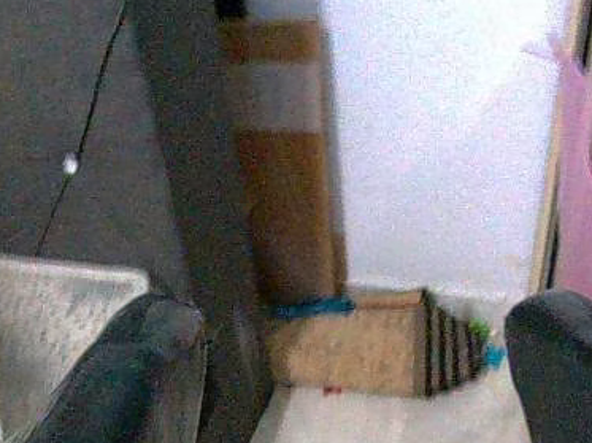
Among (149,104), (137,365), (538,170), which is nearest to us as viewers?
(137,365)

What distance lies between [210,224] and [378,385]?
1.539ft

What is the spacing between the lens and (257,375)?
1085 mm

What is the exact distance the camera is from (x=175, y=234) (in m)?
0.811

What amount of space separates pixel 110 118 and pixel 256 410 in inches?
22.61

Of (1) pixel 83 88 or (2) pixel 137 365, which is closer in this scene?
(2) pixel 137 365

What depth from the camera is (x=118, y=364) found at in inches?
2.87

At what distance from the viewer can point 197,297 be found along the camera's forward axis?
0.862m

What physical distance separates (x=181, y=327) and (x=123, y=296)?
76.1cm

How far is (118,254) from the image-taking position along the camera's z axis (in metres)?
0.859

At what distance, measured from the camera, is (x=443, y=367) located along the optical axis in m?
1.142

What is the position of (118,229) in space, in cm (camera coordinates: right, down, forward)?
(-22.8, 1.2, 83.7)

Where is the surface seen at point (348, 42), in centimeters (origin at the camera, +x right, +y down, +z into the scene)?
(8.5, -28.6, 105.9)

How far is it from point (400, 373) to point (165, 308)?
1088 mm

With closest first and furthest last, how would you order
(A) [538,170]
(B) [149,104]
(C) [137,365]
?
(C) [137,365]
(B) [149,104]
(A) [538,170]

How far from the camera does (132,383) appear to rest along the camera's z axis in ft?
0.229

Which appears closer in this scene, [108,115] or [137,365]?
[137,365]

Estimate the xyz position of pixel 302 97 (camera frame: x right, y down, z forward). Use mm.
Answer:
(11, -204, 1094)

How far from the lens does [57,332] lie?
76.5 centimetres

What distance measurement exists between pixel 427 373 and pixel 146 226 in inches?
22.96

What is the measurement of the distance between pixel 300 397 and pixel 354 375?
106 millimetres

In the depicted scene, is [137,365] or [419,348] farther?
[419,348]

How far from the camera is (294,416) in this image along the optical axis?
111.3 centimetres
